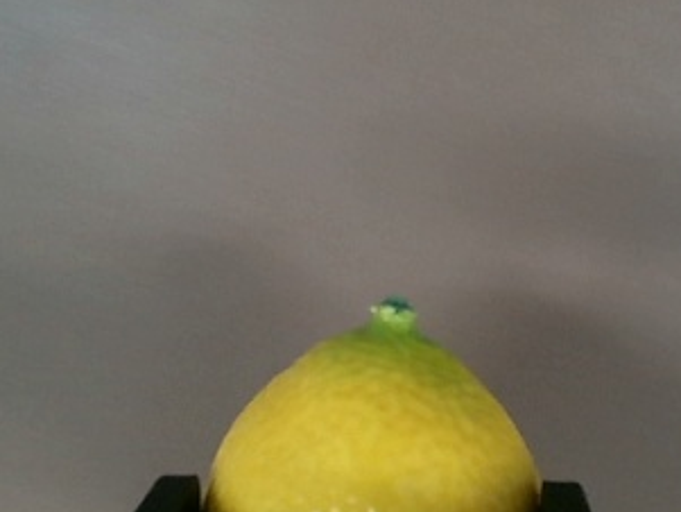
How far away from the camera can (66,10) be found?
0.797 ft

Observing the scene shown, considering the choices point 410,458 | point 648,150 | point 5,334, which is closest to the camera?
point 410,458

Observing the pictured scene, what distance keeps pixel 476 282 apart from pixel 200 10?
10.6 centimetres

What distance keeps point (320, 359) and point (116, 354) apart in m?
0.115

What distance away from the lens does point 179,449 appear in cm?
26.1

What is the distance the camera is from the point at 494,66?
0.234 metres

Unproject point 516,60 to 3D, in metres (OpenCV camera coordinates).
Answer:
(0.048, -0.053, 0.233)

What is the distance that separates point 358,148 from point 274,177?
0.025 m

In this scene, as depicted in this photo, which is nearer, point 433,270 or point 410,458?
point 410,458

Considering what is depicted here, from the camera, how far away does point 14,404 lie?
263 mm

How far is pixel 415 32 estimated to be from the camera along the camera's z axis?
23.5cm

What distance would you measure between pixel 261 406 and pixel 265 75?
0.112 m

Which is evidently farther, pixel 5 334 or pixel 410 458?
pixel 5 334

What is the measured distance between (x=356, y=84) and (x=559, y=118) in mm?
57

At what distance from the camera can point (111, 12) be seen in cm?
24.2

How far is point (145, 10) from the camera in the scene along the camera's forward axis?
0.241m

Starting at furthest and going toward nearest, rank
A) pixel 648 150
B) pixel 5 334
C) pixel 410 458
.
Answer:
1. pixel 5 334
2. pixel 648 150
3. pixel 410 458

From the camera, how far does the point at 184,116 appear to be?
0.245 metres

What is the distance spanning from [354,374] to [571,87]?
120mm

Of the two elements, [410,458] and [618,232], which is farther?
[618,232]

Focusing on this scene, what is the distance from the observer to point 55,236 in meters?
0.254

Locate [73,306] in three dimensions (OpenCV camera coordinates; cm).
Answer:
(-7.5, 1.4, 25.7)

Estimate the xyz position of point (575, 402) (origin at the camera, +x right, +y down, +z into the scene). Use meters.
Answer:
(0.067, 0.042, 0.248)
